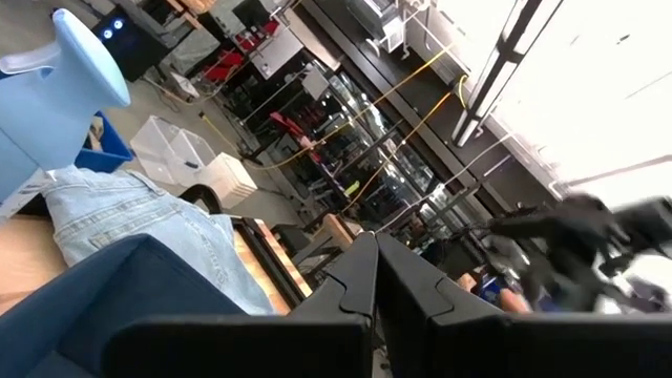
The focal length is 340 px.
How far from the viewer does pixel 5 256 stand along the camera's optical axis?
0.339 meters

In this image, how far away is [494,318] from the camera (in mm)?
38

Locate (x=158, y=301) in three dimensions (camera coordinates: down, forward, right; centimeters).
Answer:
(10.7, 33.2, -17.8)

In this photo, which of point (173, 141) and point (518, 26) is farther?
point (173, 141)

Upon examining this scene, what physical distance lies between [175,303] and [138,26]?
12.544ft

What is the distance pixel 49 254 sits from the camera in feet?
1.239

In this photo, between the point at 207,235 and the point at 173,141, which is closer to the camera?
the point at 207,235

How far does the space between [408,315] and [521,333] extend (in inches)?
1.33

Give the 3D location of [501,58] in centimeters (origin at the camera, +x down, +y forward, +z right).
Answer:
(-101.2, 253.9, 121.8)

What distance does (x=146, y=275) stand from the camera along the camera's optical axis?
0.329 m

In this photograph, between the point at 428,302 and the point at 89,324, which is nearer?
the point at 428,302

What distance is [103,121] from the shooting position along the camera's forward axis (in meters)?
2.427

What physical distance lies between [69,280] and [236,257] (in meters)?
0.336

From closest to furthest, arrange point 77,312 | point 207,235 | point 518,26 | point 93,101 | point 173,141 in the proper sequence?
point 93,101 → point 77,312 → point 207,235 → point 518,26 → point 173,141

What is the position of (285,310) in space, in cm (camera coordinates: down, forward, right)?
(26.7, 77.1, -12.3)

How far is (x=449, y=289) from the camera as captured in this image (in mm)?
68

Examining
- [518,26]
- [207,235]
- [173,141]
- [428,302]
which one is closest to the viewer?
[428,302]

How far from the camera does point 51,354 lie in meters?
0.284

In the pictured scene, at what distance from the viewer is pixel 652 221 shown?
1.241 ft

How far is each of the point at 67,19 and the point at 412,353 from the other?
0.805 ft

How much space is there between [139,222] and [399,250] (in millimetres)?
446

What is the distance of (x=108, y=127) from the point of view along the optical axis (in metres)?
2.409

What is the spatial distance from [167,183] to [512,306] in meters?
3.144
